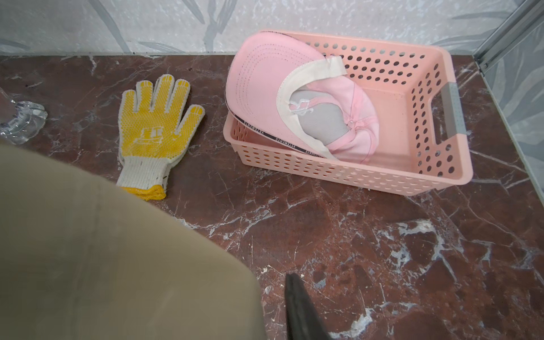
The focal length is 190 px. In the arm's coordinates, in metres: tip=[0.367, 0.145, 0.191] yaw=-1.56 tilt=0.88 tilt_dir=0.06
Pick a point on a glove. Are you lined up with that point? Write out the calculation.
Glove: at (155, 137)
Going straight down, the gripper lands at: (275, 268)
Gap right in the picture ≈ -0.203 m
Gap up in the picture ≈ 0.190 m
Picture right, in the arm's axes = (cos(yaw), sin(yaw)) = (cos(-1.56), sin(-1.56)) = (0.011, -1.000)
Picture up, in the arm's axes = (-sin(yaw), cos(yaw)) = (1.000, 0.011)
Move = gap right · picture right + gap up · picture up = -0.203 · (0.011, -1.000) + 0.190 · (1.000, 0.011) = (0.188, 0.205) m
Target = tip + move = (0.367, 0.145) + (0.188, 0.205) = (0.555, 0.350) m
Distance to move = √(0.188² + 0.205²) = 0.278 m
Lined up (within 0.02 m)? 0.278 ≥ 0.02, so no
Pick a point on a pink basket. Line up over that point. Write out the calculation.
Pink basket: at (401, 73)
Going straight down, the gripper lands at: (275, 268)
Gap right in the picture ≈ 0.225 m
Gap up in the picture ≈ 0.289 m
Picture right, in the arm's axes = (cos(yaw), sin(yaw)) = (cos(-1.56), sin(-1.56)) = (0.011, -1.000)
Picture up, in the arm's axes = (-sin(yaw), cos(yaw)) = (1.000, 0.011)
Move = gap right · picture right + gap up · picture up = 0.225 · (0.011, -1.000) + 0.289 · (1.000, 0.011) = (0.291, -0.222) m
Target = tip + move = (0.367, 0.145) + (0.291, -0.222) = (0.658, -0.077) m
Distance to move = √(0.291² + (-0.222)²) = 0.366 m
Lined up already (within 0.02 m)? 0.366 ≥ 0.02, so no
